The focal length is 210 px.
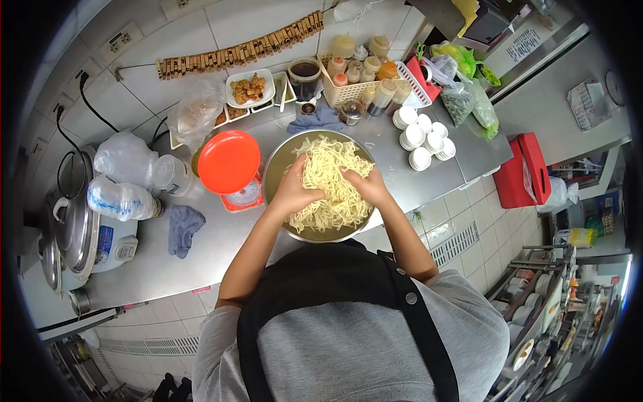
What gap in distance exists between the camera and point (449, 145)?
631 millimetres

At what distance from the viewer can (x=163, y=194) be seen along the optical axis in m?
0.56

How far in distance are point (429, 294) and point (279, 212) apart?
270 millimetres

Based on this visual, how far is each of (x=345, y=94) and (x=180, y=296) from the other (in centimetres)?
170.5

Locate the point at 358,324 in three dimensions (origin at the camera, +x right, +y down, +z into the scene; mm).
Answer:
(35, 133, 194)

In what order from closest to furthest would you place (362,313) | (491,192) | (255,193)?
(362,313) → (255,193) → (491,192)

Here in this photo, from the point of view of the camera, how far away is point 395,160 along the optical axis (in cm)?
67.8

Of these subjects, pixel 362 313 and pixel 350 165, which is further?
pixel 350 165

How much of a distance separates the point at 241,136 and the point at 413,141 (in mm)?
523

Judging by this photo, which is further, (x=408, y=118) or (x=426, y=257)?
(x=408, y=118)

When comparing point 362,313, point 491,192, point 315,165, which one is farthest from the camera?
point 491,192

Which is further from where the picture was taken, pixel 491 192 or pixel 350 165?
pixel 491 192

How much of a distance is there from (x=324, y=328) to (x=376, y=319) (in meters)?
0.06

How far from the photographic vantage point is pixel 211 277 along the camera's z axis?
55.0 centimetres

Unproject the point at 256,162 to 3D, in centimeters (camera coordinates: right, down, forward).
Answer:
(-16.3, -9.2, 46.2)

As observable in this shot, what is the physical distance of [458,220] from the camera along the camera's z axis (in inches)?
60.22

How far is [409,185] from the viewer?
2.182ft

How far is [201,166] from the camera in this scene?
0.44 metres

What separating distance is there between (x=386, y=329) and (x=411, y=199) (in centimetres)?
55.4

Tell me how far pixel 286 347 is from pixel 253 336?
0.05 m

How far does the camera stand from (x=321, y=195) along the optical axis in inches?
14.64

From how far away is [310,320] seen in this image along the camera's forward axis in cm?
20.1

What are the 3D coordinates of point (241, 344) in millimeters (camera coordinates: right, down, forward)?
(-100, 169, 184)
